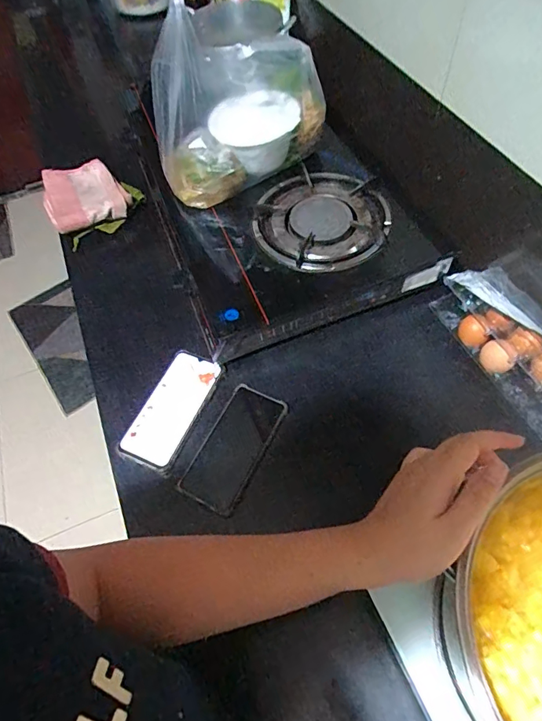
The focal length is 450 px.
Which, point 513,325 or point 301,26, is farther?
point 301,26

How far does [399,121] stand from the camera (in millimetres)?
646

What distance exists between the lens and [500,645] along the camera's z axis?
1.083ft

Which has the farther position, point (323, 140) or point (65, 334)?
point (65, 334)

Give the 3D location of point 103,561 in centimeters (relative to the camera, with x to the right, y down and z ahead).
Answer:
(-12.7, 15.3, 35.3)

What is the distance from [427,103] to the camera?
61.8 cm

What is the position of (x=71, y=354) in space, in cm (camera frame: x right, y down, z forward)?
(-74.2, -2.5, 168.8)

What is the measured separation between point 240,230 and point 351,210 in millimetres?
193

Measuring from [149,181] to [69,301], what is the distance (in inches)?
41.62

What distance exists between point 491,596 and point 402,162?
1.829 feet

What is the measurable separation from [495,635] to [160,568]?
0.251 meters

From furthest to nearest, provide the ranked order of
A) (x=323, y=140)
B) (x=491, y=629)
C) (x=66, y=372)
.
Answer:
(x=66, y=372), (x=323, y=140), (x=491, y=629)

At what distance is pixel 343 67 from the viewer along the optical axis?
3.146 feet

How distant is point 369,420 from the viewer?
2.010 feet

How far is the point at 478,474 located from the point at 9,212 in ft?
7.510

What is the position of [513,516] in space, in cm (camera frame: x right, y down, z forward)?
(20.3, 13.0, 37.7)

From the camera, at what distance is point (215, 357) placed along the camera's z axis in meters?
0.621

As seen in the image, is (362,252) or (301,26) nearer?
(362,252)

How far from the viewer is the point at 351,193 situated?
0.669m

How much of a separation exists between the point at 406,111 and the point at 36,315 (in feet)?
5.360

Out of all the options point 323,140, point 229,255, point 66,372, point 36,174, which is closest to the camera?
point 323,140

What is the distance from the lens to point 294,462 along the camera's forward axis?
583mm

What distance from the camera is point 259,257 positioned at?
821 mm
